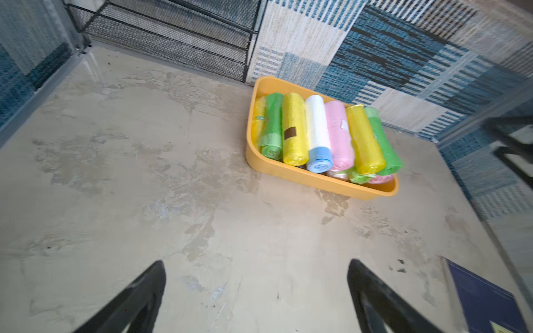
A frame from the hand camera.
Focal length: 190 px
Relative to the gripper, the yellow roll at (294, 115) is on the right.
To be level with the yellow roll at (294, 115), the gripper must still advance 11 inches.
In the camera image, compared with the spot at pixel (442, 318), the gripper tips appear higher.
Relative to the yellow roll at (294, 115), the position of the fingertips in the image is lower.
